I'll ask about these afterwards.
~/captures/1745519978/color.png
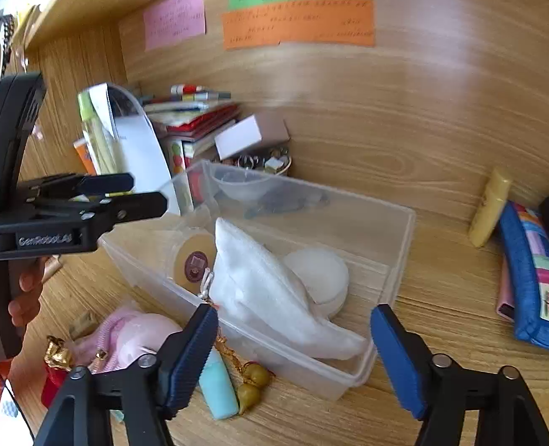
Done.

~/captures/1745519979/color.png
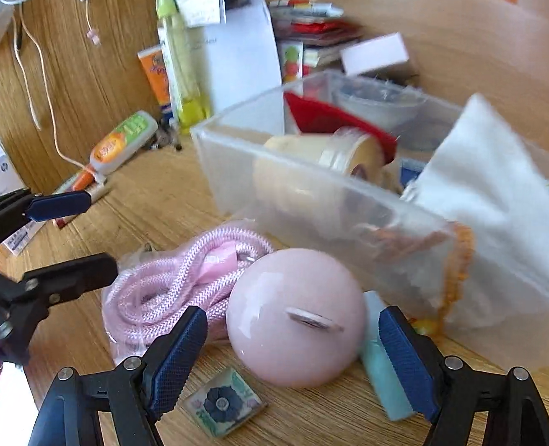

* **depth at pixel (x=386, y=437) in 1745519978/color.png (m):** 0.124
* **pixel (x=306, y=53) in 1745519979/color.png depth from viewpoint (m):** 0.222
